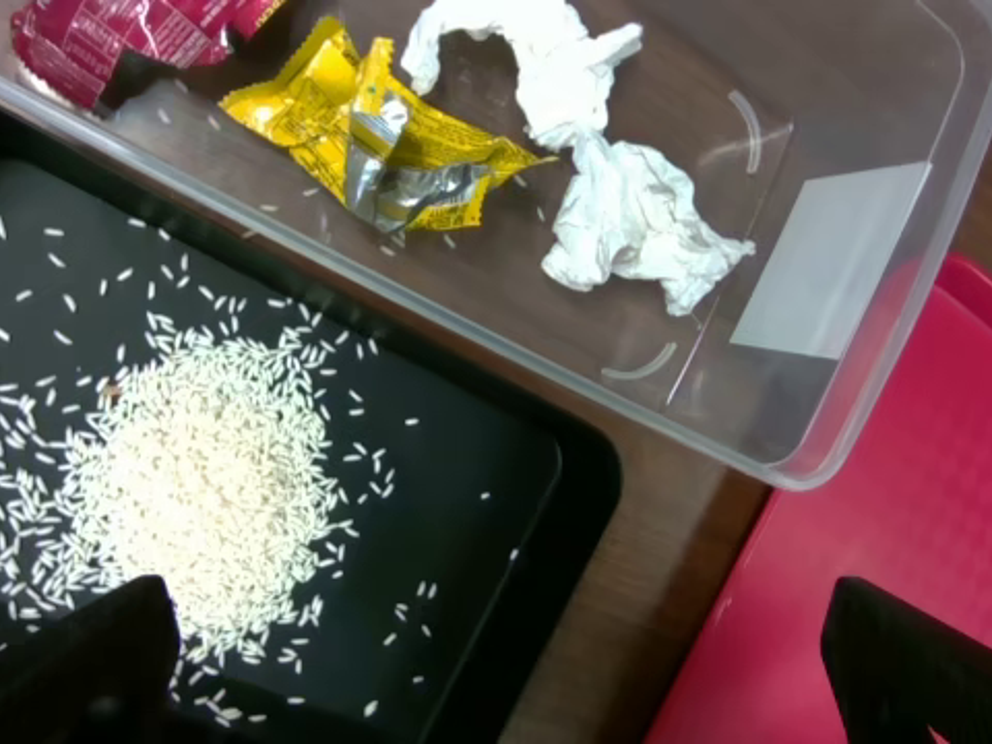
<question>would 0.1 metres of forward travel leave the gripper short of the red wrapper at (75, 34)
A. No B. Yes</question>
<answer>B</answer>
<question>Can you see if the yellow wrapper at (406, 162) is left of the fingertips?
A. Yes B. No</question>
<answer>A</answer>
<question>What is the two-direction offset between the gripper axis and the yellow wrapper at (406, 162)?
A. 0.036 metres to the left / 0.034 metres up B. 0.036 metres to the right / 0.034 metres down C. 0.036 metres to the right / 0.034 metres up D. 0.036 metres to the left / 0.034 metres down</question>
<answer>A</answer>
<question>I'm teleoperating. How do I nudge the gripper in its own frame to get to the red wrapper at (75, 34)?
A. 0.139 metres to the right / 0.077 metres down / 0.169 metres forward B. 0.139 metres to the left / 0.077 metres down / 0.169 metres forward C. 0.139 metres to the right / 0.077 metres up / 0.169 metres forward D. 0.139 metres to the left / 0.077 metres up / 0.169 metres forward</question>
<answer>D</answer>
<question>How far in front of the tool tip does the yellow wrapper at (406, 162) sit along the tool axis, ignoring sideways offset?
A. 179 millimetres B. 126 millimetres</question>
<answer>A</answer>
